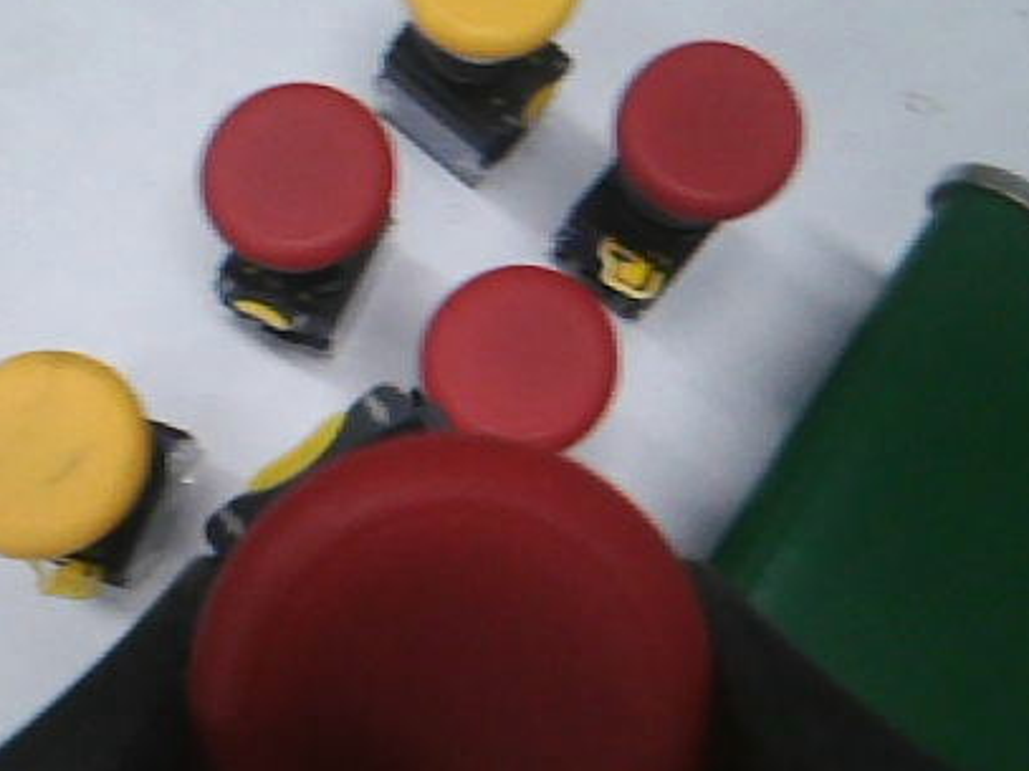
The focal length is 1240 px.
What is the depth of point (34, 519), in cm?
22.1
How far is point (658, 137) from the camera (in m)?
0.244
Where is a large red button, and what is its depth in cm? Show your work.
Location: (448, 691)
Edge pixels: (190, 660), (700, 753)
Apparent size = √((700 - 190)² + (753 - 660)²) = 518 px
Physical size ≈ 4.0 cm
Distance = focal length · physical size / apparent size = 1240 · 4.0 / 518 = 9.6 cm
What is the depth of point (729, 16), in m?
0.335
